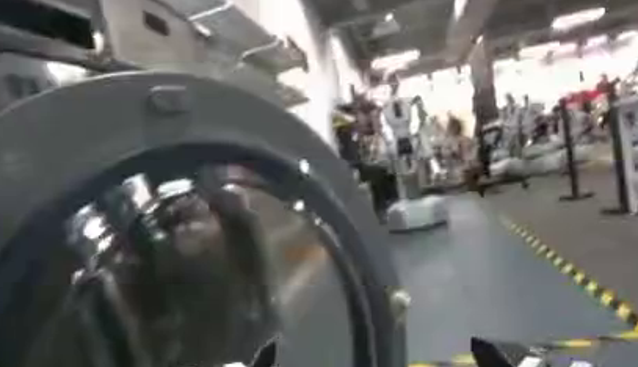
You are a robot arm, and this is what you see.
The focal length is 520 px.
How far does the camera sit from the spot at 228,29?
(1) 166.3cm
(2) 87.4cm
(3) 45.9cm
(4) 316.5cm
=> (4) 316.5cm
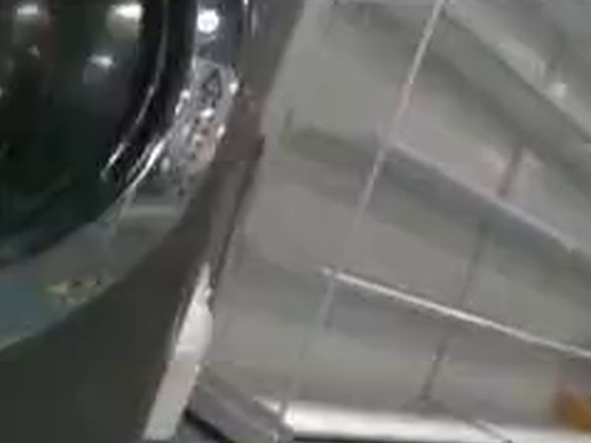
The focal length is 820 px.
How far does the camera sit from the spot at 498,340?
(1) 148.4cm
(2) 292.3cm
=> (2) 292.3cm
